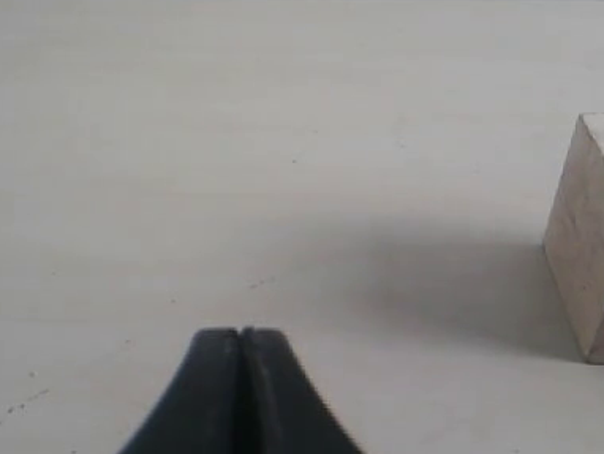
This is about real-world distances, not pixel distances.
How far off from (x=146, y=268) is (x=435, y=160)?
18.2 centimetres

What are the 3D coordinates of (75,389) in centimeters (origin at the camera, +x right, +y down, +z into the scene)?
(-9.5, 6.8, 32.7)

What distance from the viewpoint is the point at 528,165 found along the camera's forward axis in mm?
459

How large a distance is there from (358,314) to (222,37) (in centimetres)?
30.9

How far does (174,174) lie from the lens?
44.6 centimetres

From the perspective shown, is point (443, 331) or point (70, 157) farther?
point (70, 157)

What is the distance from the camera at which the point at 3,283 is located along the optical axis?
1.229ft

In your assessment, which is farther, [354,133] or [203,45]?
[203,45]

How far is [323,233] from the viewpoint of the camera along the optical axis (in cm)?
40.7

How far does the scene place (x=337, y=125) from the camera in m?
0.490

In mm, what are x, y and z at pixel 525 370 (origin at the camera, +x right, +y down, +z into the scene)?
(92, 59, 337)

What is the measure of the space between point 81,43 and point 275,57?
15.2 cm

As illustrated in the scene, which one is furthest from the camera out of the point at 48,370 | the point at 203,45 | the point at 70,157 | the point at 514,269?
the point at 203,45

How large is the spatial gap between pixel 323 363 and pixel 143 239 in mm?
122

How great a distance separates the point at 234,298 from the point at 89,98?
0.218 m

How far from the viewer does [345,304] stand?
36.6 cm

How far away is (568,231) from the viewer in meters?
0.364

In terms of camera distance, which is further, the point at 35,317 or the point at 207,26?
the point at 207,26

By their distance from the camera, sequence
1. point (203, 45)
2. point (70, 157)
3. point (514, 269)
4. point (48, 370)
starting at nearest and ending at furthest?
point (48, 370), point (514, 269), point (70, 157), point (203, 45)

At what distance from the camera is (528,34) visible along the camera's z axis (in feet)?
1.974

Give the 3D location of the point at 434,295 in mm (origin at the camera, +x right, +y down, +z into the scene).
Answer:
(61, 31, 372)

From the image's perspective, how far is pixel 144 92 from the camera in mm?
521

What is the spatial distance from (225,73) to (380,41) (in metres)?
0.126
